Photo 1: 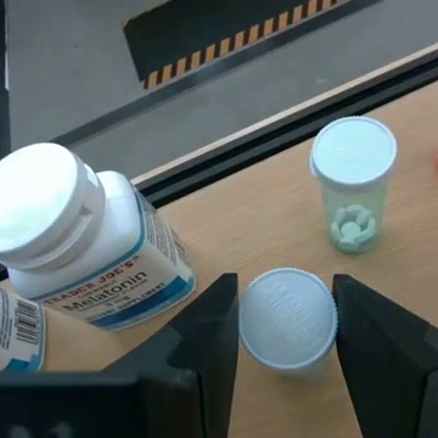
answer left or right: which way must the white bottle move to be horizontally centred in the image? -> right
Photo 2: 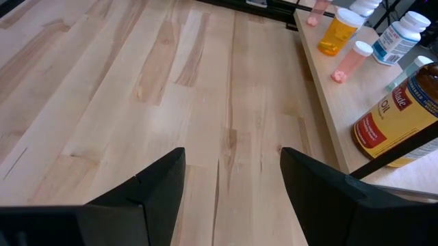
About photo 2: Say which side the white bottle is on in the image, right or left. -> right
